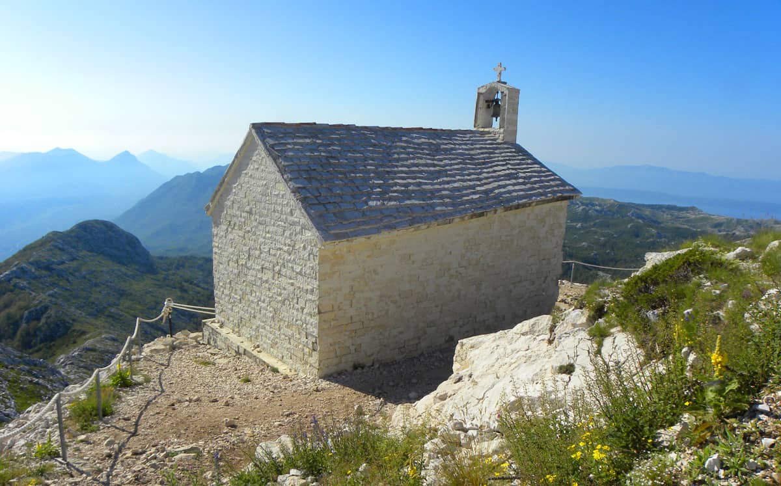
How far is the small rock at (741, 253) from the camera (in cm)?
659.0
